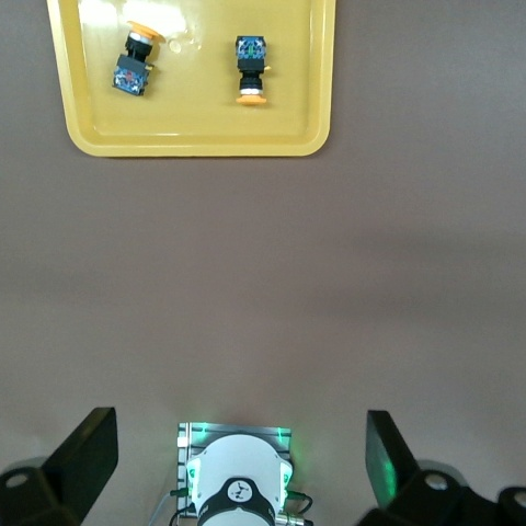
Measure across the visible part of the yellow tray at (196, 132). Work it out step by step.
Actual size ≈ 33.6 cm
Edge pixels: (59, 78), (332, 78)
Size in the image = 332 - 59 = 273 px
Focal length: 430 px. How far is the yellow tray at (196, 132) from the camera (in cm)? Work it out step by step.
Distance from the camera = focal length × actual size / size in the image = 430 × 33.6 / 273 = 52.9 cm
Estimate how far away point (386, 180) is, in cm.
59.8
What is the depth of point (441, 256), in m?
0.640
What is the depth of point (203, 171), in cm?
58.6
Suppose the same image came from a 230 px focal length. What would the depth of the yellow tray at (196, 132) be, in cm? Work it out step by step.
Distance from the camera = focal length × actual size / size in the image = 230 × 33.6 / 273 = 28.3 cm
